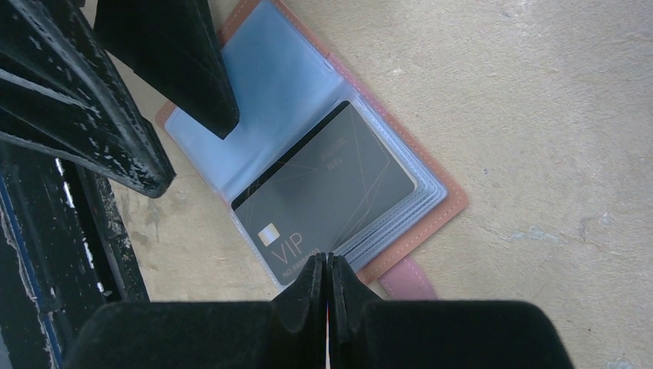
Q1. To pick up the dark grey VIP card, how wide is it across? Give it in metres. Number only.
A1. 0.052

Q2. Depth of the card holder @ (293, 82) from the viewer? Give it in metres. Number only.
A2. 0.170

Q3. Measure how far the dark grey VIP card @ (336, 182) and the card holder @ (293, 82) are from each other. Give it in metres. Number only.
A3. 0.056

